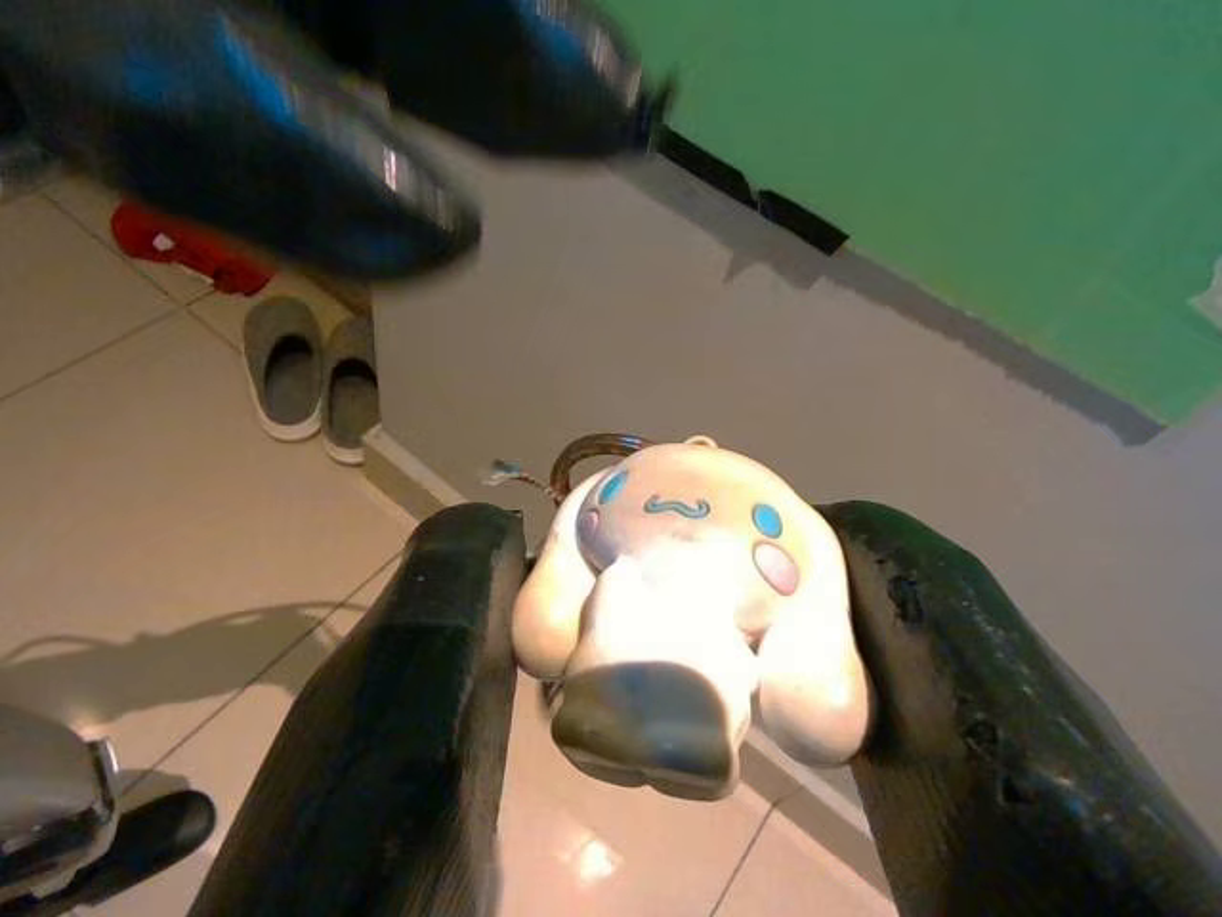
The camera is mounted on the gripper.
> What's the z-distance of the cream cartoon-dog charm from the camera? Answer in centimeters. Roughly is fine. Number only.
8
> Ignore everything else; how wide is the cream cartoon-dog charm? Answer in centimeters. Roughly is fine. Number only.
4
